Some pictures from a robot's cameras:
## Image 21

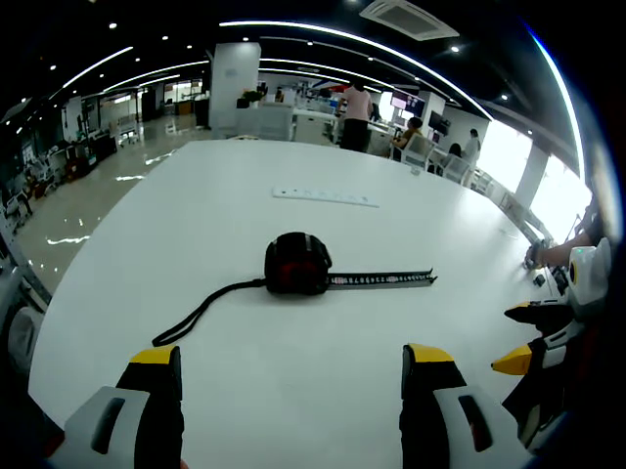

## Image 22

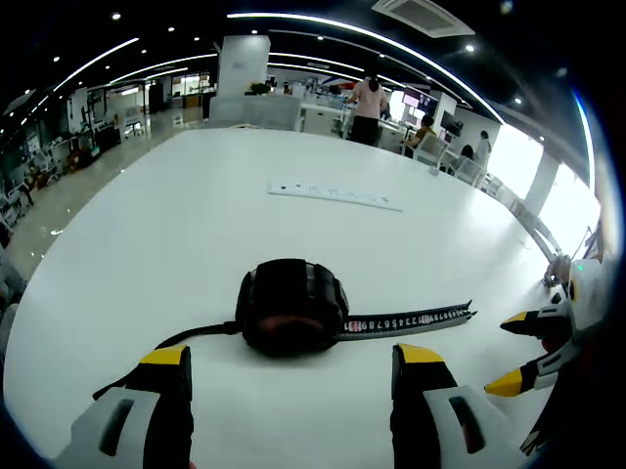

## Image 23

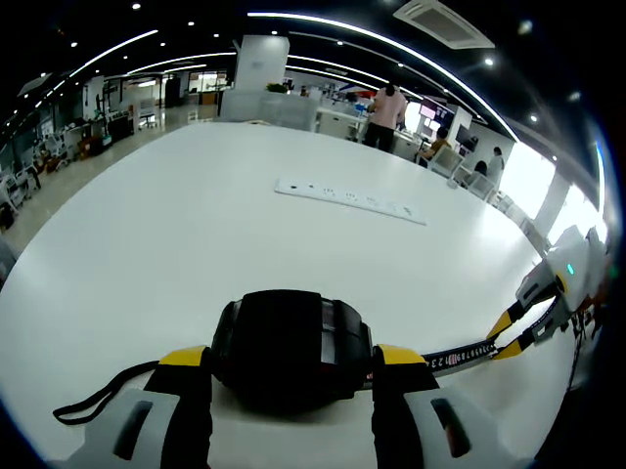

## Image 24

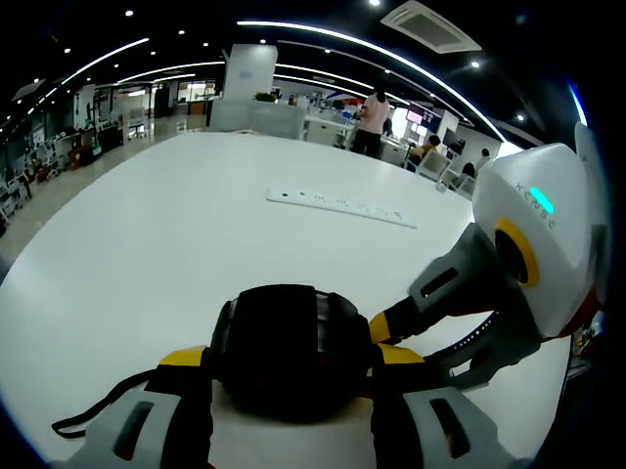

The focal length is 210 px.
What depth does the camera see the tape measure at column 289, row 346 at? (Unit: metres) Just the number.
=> 0.069
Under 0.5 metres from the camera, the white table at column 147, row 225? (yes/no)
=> Yes
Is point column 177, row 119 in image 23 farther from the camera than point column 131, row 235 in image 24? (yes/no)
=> Yes
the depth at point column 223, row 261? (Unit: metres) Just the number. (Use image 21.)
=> 0.320
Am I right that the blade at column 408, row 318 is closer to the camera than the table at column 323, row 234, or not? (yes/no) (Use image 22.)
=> Yes
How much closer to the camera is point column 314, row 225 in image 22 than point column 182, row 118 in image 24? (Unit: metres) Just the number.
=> 3.833
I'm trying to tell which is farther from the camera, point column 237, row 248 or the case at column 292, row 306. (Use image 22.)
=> point column 237, row 248
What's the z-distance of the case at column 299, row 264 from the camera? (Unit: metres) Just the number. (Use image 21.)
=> 0.255
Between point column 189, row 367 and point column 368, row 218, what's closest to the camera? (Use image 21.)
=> point column 189, row 367
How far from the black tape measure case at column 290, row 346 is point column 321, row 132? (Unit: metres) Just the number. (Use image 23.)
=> 3.303
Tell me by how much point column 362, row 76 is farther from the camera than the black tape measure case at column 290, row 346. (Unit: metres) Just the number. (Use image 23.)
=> 4.331
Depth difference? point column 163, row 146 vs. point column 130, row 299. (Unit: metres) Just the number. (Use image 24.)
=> 0.360
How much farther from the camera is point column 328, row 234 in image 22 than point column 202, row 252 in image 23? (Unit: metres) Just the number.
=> 0.107
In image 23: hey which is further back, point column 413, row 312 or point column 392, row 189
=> point column 392, row 189
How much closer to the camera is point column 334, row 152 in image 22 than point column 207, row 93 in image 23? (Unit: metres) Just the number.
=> 3.621
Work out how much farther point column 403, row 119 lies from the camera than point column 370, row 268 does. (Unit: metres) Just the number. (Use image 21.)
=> 2.793
